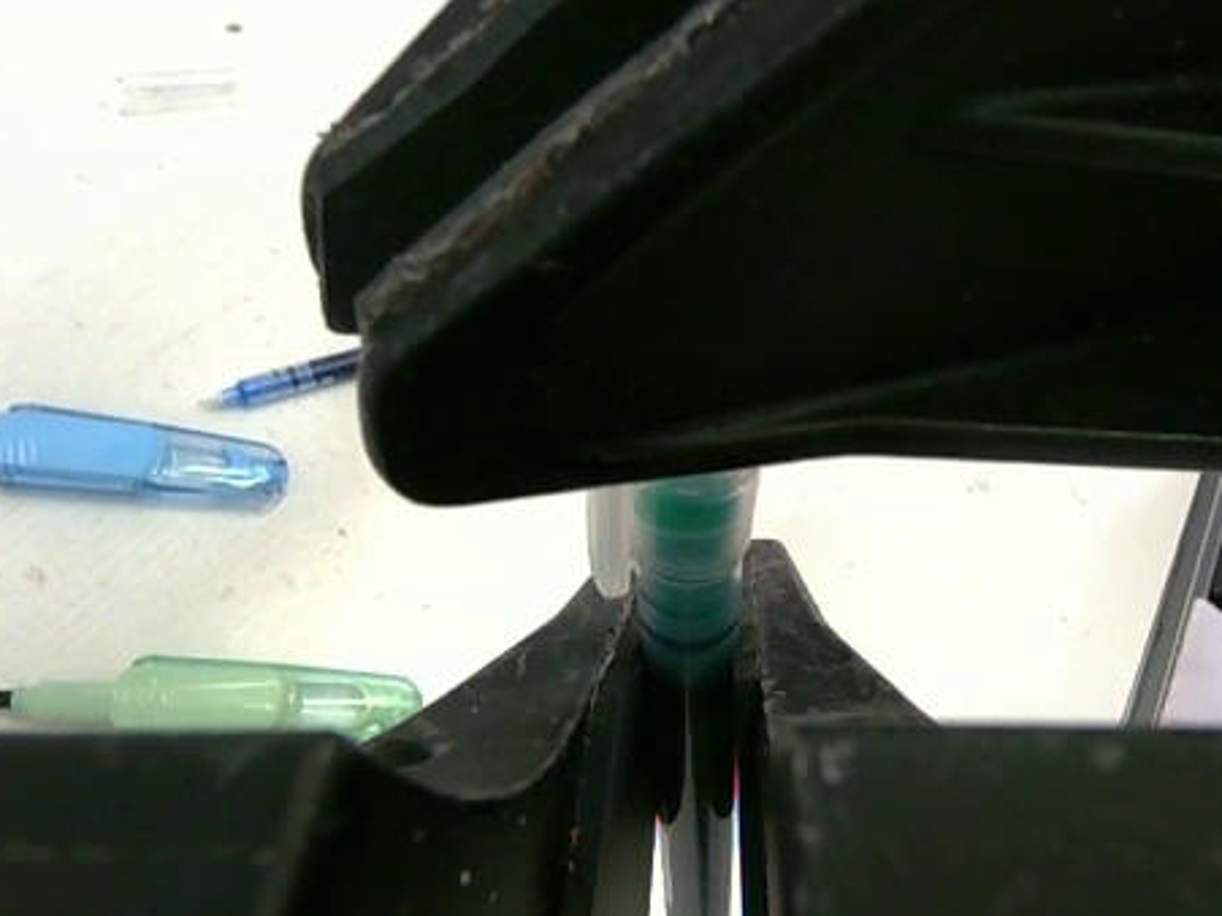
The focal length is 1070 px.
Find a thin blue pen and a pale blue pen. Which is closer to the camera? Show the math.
Thin blue pen: pixel (334, 369), depth ≈ 38.8 cm
Pale blue pen: pixel (39, 445), depth ≈ 32.7 cm
Compare the depths: 32.7 < 38.8
Answer: pale blue pen
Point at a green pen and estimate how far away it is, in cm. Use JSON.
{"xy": [158, 689], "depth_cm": 30.7}
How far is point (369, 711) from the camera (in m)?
0.334
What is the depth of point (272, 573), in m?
0.348
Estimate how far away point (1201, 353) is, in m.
0.086
